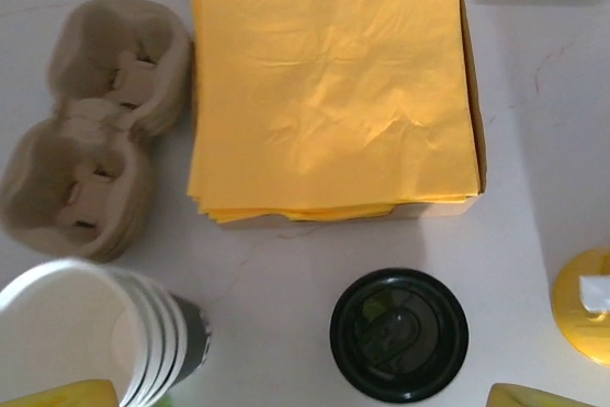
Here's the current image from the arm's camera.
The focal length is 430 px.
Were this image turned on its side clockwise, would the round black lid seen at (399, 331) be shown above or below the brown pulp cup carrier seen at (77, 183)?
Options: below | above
below
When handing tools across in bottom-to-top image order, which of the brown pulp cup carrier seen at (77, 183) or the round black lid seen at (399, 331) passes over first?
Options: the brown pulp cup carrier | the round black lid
the round black lid
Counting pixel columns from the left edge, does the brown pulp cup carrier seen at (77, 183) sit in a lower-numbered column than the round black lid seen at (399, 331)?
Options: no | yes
yes
